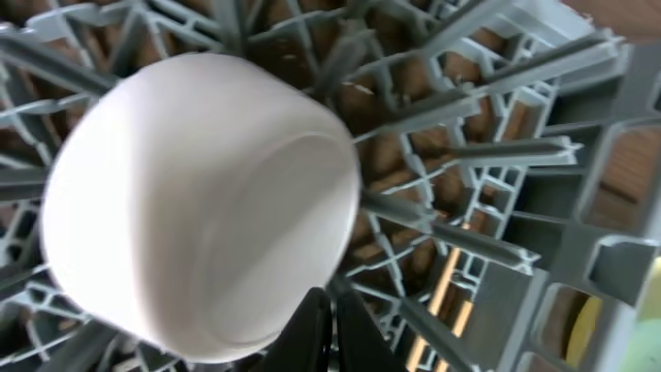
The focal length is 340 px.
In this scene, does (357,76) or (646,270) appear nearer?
(646,270)

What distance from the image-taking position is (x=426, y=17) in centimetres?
21.2

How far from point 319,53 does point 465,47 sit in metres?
0.099

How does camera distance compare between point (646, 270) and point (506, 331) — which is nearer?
point (646, 270)

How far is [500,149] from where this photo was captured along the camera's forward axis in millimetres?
192

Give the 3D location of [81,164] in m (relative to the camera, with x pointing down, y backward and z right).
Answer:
(-0.006, -0.090, -0.068)

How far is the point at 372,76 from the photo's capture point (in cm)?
21.2

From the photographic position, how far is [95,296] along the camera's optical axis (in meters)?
0.096

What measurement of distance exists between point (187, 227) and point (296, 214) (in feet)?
0.136

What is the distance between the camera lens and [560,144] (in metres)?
0.158

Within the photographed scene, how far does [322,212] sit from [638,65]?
0.200m

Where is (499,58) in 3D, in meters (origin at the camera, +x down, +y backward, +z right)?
(-0.086, -0.224, 0.112)

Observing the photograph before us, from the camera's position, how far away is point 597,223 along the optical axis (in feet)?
0.862

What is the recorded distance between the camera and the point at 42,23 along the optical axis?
0.546ft

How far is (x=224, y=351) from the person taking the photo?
0.110m

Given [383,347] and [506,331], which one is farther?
[506,331]

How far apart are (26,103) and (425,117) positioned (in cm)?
21.4

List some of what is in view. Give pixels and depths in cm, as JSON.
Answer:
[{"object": "white bowl", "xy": [196, 196], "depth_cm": 8.6}]
